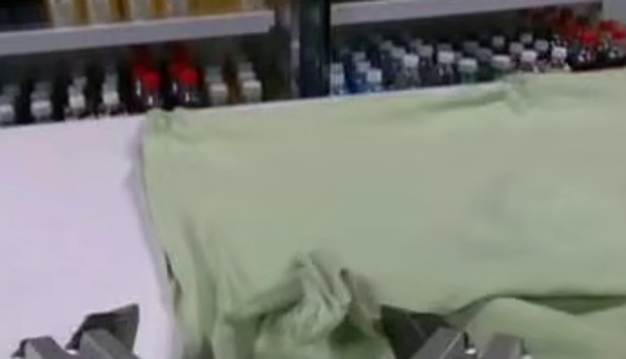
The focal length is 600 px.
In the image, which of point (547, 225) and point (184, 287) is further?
point (547, 225)

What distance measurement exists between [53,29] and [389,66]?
716mm

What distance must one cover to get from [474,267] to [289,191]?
0.394 feet

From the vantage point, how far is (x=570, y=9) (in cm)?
156.8

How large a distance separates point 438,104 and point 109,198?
0.275 meters

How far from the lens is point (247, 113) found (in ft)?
1.543

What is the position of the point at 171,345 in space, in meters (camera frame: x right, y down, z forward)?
(-0.062, 0.073, 0.257)

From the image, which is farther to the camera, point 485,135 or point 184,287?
point 485,135

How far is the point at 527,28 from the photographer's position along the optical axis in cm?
154.7

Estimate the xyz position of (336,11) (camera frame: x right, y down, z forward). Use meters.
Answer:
(0.043, -0.332, 1.199)

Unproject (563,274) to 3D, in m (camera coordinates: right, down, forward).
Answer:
(0.121, 0.047, 0.315)

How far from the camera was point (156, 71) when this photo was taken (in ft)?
4.124

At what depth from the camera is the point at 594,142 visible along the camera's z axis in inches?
17.86

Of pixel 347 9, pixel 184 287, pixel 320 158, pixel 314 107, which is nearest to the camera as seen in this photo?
pixel 184 287

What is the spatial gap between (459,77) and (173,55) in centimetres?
63.8

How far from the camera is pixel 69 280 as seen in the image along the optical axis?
288 millimetres

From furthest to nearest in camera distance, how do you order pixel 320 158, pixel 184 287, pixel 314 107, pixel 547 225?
1. pixel 314 107
2. pixel 320 158
3. pixel 547 225
4. pixel 184 287

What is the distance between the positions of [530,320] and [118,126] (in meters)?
0.317

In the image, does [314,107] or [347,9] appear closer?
[314,107]

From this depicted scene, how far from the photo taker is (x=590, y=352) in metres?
0.269

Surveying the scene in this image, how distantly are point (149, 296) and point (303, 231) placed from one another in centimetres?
9.9

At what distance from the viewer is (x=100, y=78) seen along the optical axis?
4.204ft

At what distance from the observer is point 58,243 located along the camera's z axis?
31.6 cm
